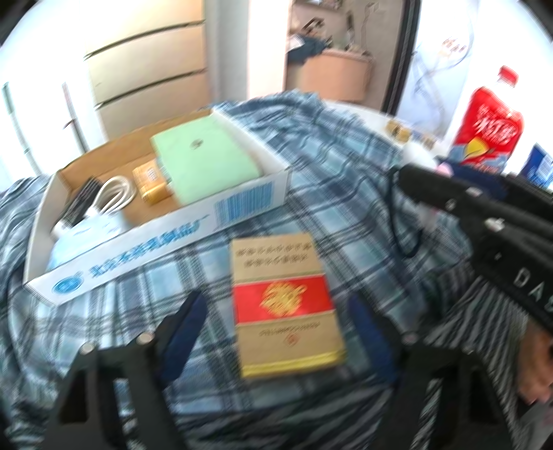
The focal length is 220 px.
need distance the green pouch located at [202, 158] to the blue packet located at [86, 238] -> about 11.6cm
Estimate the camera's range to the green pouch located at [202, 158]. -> about 17.6cm
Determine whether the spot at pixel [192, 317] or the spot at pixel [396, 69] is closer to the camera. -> the spot at pixel [192, 317]
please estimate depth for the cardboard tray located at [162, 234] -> about 14.0cm
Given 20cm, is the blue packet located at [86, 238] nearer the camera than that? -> yep
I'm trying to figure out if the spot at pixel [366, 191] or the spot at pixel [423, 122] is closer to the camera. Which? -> the spot at pixel [366, 191]
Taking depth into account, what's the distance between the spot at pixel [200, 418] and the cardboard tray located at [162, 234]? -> about 11.9cm
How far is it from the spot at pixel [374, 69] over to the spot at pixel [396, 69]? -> about 19.2cm
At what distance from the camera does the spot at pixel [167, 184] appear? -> about 19.2cm
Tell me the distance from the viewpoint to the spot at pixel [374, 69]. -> about 142.9cm
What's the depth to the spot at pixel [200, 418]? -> about 7.9cm
